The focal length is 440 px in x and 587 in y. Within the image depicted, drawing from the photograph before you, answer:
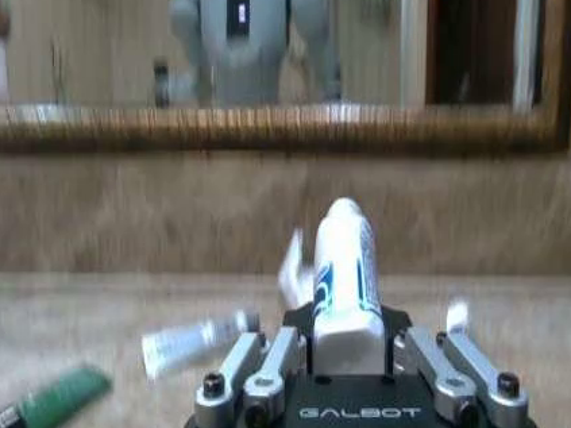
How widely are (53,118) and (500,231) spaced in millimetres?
610

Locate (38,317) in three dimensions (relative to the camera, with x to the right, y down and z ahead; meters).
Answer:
(-0.286, 0.090, 0.544)

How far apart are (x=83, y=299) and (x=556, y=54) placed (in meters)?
0.653

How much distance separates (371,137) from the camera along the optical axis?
0.570m

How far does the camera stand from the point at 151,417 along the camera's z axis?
38.0cm

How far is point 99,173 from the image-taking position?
2.037 ft

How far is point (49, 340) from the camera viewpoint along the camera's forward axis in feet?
1.626

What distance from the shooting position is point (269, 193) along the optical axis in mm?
603

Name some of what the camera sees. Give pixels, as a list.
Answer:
- white tube (344, 268)

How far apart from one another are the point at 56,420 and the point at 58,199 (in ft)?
1.061

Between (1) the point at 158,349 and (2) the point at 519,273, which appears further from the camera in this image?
(2) the point at 519,273

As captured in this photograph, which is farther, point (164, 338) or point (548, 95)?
point (548, 95)

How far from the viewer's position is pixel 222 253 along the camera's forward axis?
2.037ft

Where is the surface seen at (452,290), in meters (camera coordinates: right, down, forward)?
(0.224, 0.077, 0.577)

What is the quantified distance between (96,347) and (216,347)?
128 mm

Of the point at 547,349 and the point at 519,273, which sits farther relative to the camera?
the point at 519,273

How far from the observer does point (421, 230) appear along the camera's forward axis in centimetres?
59.3

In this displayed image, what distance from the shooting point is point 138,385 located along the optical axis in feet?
1.374
